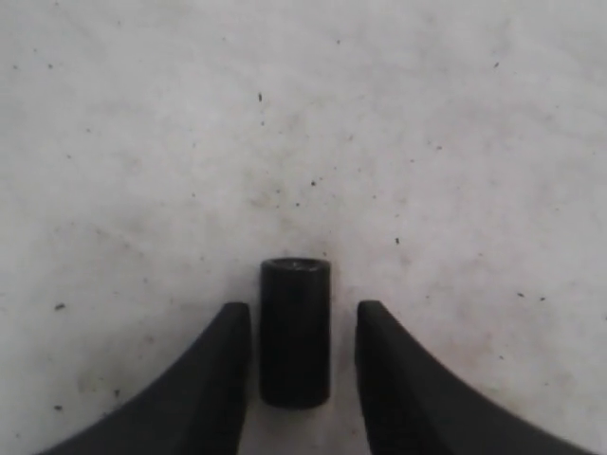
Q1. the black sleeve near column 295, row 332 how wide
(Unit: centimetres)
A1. The black sleeve near column 295, row 332 is approximately 1.8 centimetres in width.

